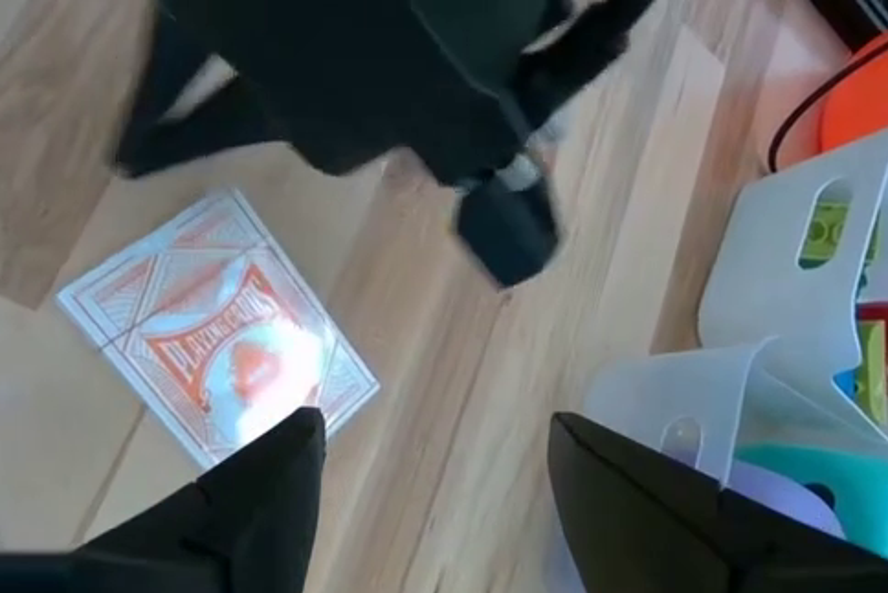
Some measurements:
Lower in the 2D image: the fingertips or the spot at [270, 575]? the spot at [270, 575]
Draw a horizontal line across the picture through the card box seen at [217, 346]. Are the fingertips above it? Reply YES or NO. NO
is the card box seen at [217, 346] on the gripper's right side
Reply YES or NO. NO
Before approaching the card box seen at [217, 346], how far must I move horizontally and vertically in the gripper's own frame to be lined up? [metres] left by 0.070; down by 0.025
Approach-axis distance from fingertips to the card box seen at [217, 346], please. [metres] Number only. 0.104
